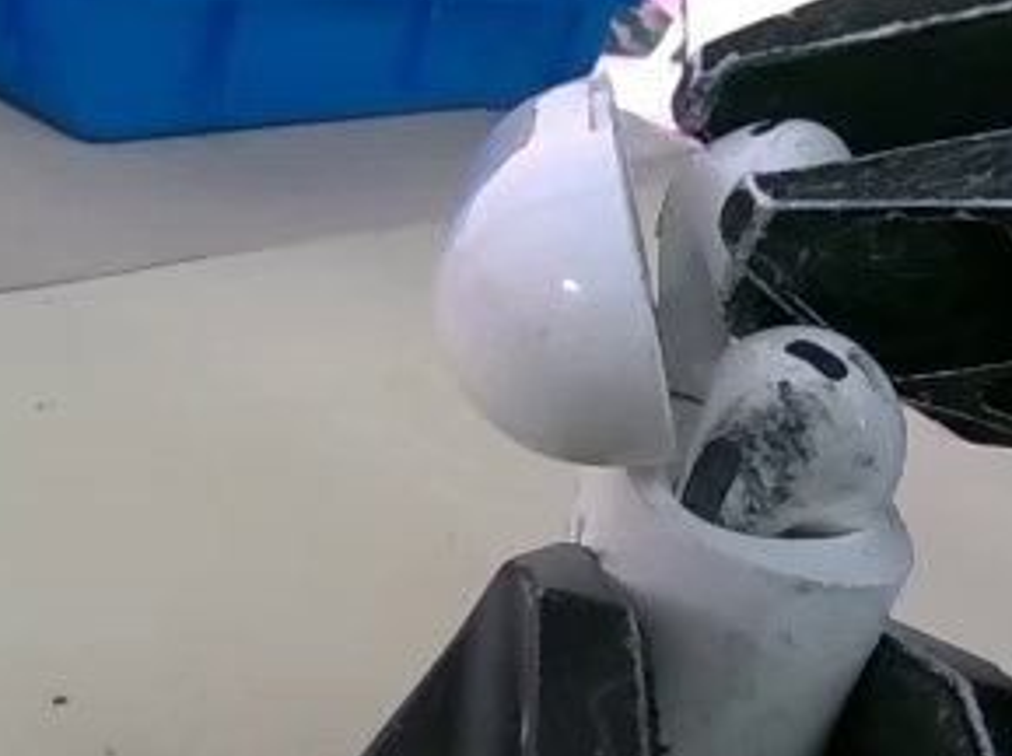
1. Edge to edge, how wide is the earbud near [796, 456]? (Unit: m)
0.013 meters
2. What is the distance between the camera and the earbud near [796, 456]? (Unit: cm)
7.9 centimeters
